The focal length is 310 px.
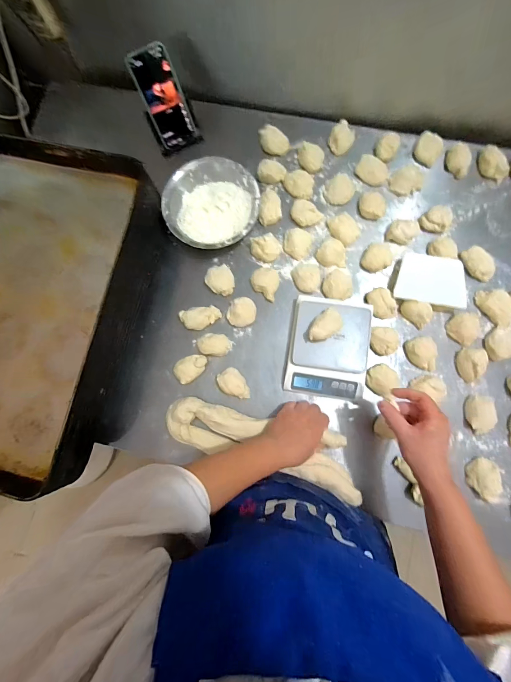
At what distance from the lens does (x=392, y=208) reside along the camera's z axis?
65.8cm

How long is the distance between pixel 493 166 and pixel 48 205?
90.0 cm

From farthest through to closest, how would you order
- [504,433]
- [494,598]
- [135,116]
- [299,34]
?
[135,116] > [299,34] > [504,433] > [494,598]

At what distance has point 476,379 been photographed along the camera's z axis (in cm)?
57.1

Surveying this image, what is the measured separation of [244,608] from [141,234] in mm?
570

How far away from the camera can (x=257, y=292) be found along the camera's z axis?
63.1 cm

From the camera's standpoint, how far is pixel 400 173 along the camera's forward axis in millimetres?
637

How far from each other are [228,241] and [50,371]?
1.333ft

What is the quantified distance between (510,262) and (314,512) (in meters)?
0.62

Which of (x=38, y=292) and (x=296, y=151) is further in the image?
(x=296, y=151)

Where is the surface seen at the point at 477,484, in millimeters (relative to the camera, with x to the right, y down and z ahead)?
(389, 251, 540)

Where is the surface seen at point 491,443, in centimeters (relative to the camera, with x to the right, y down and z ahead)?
(43.5, 18.9, 56.6)

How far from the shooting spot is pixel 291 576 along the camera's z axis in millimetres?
224

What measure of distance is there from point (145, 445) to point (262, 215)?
1.719 ft

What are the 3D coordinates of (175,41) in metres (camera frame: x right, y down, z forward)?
(-0.172, -0.640, 0.659)

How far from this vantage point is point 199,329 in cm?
61.6

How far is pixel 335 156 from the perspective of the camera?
26.30 inches

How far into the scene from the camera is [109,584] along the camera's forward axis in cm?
21.4

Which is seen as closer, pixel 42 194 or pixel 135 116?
pixel 42 194

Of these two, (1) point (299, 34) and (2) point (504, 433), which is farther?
(1) point (299, 34)

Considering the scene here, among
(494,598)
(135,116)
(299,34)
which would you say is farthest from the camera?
(135,116)

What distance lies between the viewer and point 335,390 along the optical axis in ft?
1.92

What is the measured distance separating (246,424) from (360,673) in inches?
16.20
